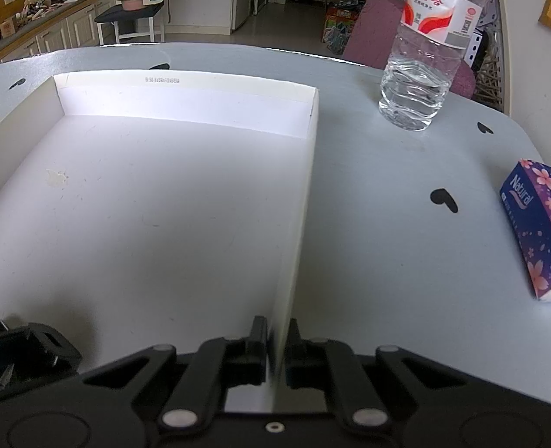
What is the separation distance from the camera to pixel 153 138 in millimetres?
253

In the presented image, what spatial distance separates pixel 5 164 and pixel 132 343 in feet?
0.69

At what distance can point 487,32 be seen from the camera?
489mm

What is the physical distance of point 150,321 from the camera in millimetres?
159

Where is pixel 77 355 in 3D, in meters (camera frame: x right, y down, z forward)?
(-0.096, 0.062, 0.126)

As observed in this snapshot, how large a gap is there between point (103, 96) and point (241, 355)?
27.7cm

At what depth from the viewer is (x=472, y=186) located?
25.9 centimetres

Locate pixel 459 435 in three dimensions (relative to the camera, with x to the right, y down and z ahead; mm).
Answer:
(34, 38, 43)

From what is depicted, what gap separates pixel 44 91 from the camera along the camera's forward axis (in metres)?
0.24

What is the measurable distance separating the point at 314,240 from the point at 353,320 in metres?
0.06

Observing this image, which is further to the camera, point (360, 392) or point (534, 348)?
point (534, 348)

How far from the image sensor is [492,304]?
183 millimetres

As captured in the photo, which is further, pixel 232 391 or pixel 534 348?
pixel 534 348

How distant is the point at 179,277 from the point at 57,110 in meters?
0.24

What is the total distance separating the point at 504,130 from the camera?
0.35 m

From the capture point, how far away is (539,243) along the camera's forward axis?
0.612 feet

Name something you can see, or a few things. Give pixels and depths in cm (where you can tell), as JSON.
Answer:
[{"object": "box", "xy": [297, 222]}, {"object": "grey table", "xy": [401, 213], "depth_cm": 22.7}, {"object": "water bottle", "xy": [428, 52]}]

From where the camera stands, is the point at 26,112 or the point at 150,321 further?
the point at 26,112
